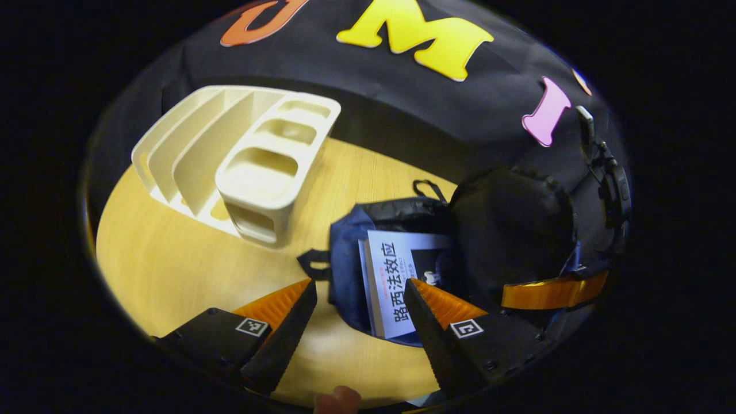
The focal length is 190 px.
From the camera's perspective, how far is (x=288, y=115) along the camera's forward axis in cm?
24.3

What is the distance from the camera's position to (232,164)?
0.595 ft

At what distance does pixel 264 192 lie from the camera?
0.195 meters

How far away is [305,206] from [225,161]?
198 mm

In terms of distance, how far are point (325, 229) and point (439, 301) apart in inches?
10.49

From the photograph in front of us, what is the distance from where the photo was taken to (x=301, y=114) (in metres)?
0.254

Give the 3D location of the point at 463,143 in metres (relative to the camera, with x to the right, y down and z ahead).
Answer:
(0.280, -0.219, 0.447)

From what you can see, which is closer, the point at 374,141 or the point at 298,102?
the point at 298,102

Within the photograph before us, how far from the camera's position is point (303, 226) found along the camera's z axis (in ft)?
1.058

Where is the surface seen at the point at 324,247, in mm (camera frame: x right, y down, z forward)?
(-75, 76, 310)

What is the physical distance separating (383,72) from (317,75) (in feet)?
0.527

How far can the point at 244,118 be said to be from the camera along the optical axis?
10.32 inches

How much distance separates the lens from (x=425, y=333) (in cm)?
8.5

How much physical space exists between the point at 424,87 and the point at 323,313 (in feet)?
1.929

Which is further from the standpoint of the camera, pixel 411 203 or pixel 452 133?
pixel 452 133

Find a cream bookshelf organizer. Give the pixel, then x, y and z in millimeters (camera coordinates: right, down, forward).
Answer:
(241, 161), at (-166, -73, 192)

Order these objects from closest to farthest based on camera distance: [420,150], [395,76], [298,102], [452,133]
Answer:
[298,102], [395,76], [452,133], [420,150]

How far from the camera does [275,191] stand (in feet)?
0.665
